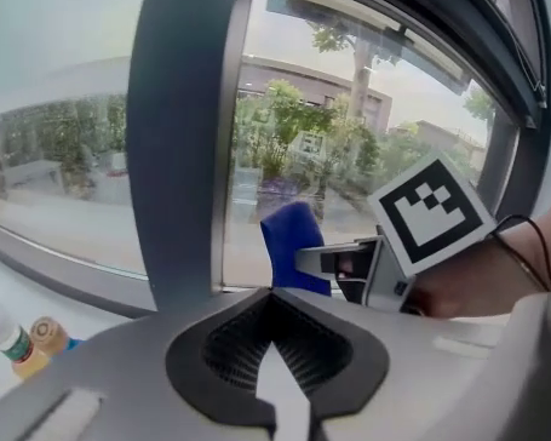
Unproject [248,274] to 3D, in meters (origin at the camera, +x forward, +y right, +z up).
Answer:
(0.403, -0.059, -0.121)

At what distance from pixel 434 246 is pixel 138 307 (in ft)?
1.370

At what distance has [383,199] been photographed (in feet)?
0.403

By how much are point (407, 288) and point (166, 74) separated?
0.236 metres

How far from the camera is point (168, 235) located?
0.178m

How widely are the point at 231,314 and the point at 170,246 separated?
5.62 inches

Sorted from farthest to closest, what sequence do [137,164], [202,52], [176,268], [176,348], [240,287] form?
[240,287]
[176,268]
[137,164]
[202,52]
[176,348]

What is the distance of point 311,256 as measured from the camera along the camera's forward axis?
19.7 centimetres

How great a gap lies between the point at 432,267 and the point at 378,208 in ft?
0.187

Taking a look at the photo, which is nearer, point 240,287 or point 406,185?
point 406,185

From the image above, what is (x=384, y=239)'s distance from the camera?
0.121 meters

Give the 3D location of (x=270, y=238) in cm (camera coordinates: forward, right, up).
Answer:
(21.8, -0.6, -2.1)

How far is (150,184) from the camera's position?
14.7cm

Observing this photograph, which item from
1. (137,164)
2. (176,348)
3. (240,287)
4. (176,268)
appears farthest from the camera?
(240,287)

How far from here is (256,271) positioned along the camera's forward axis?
0.409 meters

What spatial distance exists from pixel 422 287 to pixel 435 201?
0.220ft

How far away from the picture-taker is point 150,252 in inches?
7.23

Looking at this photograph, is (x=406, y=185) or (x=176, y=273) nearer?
(x=406, y=185)

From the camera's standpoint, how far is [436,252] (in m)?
0.094

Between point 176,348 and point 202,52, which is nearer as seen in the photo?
point 176,348

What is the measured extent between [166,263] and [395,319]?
0.726 feet

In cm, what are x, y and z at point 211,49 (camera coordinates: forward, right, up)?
(9.9, -4.9, 12.8)

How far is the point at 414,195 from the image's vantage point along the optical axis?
4.20 inches
